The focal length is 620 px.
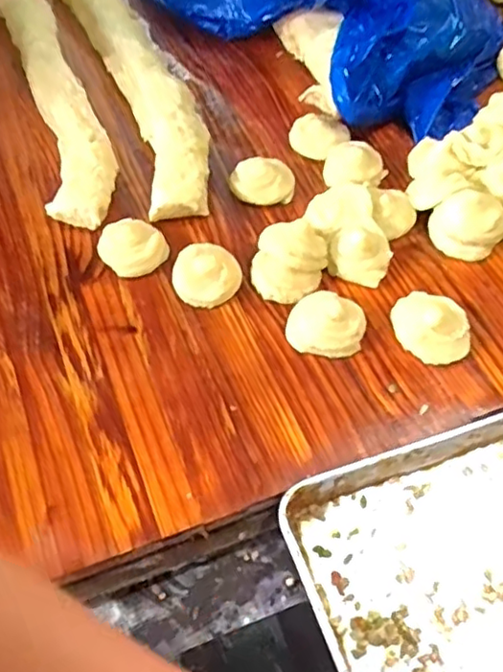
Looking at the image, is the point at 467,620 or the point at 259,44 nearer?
the point at 467,620

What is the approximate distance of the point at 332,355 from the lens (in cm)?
70.0

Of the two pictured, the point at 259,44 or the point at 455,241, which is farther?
the point at 259,44

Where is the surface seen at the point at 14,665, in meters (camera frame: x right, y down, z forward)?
(-0.110, 0.154, 0.284)

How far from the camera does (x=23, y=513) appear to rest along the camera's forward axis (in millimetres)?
599

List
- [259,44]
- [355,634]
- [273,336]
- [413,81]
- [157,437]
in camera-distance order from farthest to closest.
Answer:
[259,44]
[413,81]
[273,336]
[157,437]
[355,634]

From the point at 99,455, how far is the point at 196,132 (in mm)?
466

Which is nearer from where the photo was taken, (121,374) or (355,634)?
(355,634)

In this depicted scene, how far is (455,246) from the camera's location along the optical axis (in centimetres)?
78.8

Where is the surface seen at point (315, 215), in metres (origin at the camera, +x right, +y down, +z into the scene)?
(0.082, -0.154, 0.806)

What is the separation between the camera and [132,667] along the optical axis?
0.280m

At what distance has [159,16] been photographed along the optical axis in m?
1.120

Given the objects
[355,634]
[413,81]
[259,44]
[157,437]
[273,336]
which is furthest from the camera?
[259,44]

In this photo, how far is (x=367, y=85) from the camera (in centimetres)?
88.5

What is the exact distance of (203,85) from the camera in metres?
1.019

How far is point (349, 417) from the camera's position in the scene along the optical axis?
2.173 feet

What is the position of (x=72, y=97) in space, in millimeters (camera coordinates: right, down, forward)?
(-259, -345, 895)

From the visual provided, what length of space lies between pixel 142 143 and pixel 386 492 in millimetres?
587

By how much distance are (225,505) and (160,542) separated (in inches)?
2.79

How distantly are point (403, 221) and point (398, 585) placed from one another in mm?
439

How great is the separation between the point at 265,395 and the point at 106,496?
195 mm

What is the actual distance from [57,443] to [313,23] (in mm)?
748

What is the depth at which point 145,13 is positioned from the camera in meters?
1.139
